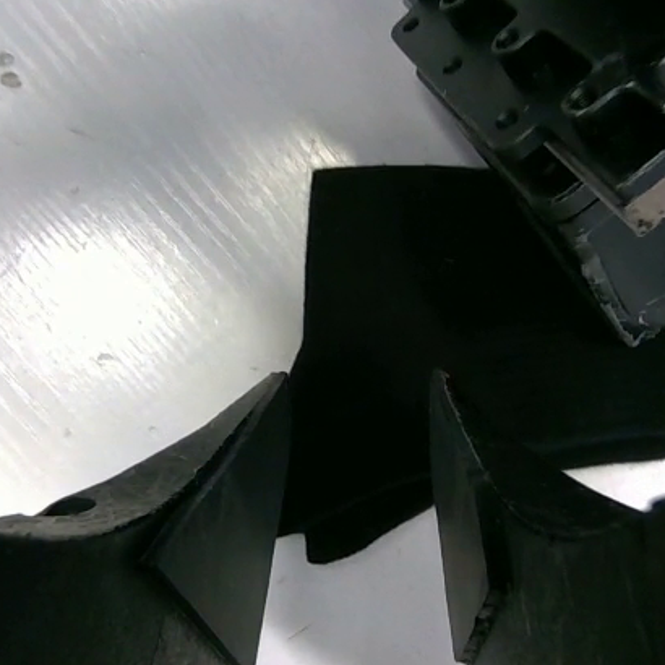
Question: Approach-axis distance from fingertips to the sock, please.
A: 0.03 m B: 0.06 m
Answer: A

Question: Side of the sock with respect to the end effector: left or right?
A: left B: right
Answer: B

